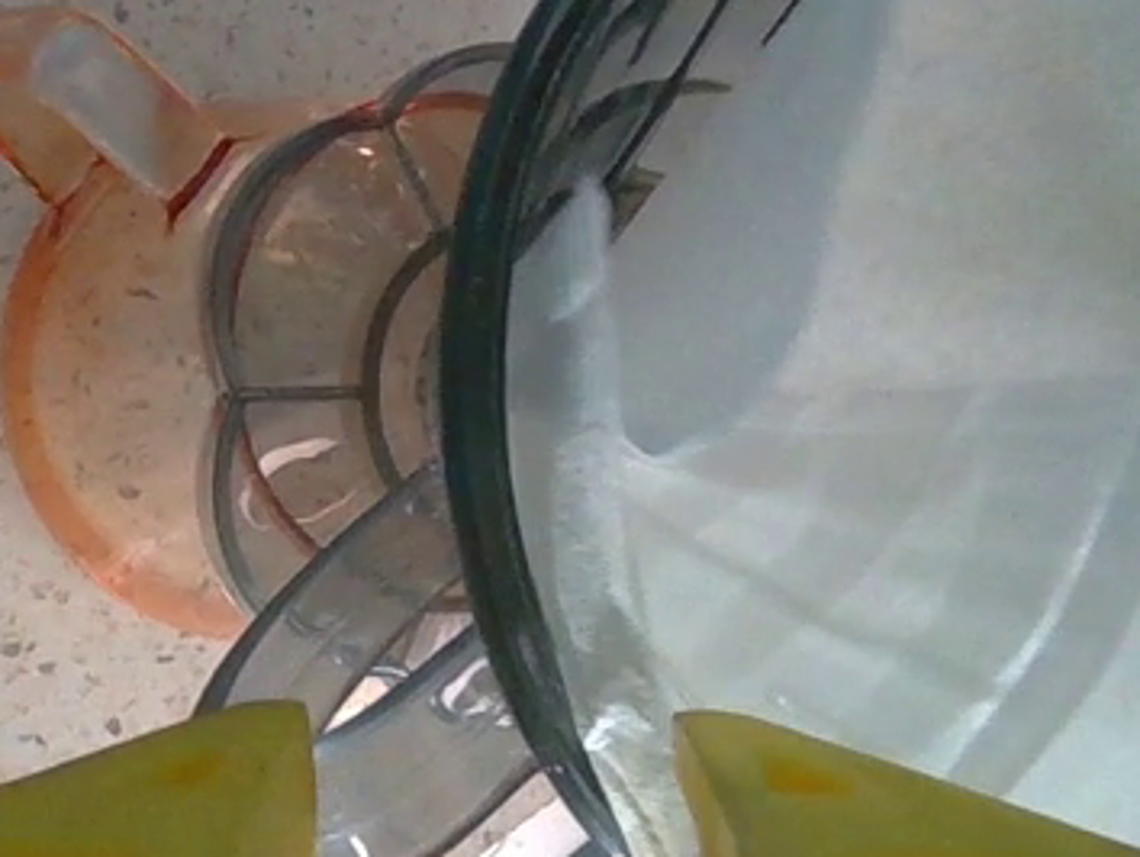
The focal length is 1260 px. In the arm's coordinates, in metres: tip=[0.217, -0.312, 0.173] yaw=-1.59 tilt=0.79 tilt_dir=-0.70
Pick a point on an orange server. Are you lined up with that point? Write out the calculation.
Orange server: at (85, 446)
Spot straight below the gripper: (446, 758)
Gap right in the image ≈ 0.010 m (measured parallel to the ground, though from here the point appears left of the landing spot)
Gap up in the image ≈ 0.026 m
Image right, in the arm's axes = (cos(yaw), sin(yaw)) = (cos(-1.59), sin(-1.59)) = (-0.019, -1.000)
Image up, in the arm's axes = (-sin(yaw), cos(yaw)) = (1.000, -0.019)
Move = gap right · image right + gap up · image up = 0.010 · (-0.019, -1.000) + 0.026 · (1.000, -0.019) = (0.026, -0.010) m
New position = tip + move = (0.217, -0.312) + (0.026, -0.010) = (0.243, -0.322) m
Distance to move = √(0.026² + (-0.010)²) = 0.028 m
Lined up (within 0.02 m)? 0.028 ≥ 0.02, so no
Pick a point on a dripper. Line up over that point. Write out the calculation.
Dripper: at (520, 252)
Spot straight below the gripper: (446, 758)
Gap right in the image ≈ 0.000 m
Gap up in the image ≈ 0.039 m
Image right, in the arm's axes = (cos(yaw), sin(yaw)) = (cos(-1.59), sin(-1.59)) = (-0.019, -1.000)
Image up, in the arm's axes = (-sin(yaw), cos(yaw)) = (1.000, -0.019)
Move = gap right · image right + gap up · image up = 0.000 · (-0.019, -1.000) + 0.039 · (1.000, -0.019) = (0.039, -0.001) m
New position = tip + move = (0.217, -0.312) + (0.039, -0.001) = (0.256, -0.313) m
Distance to move = √(0.039² + (-0.001)²) = 0.039 m
Lined up already (within 0.02 m)? 0.039 ≥ 0.02, so no
